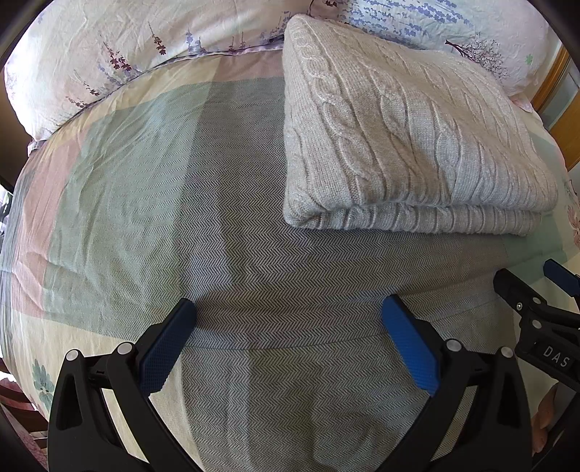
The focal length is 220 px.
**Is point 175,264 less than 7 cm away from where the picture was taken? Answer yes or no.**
No.

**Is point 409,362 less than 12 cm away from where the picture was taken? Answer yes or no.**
Yes.

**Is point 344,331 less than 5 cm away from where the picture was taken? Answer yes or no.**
No.

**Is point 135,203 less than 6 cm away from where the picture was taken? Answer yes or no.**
No.

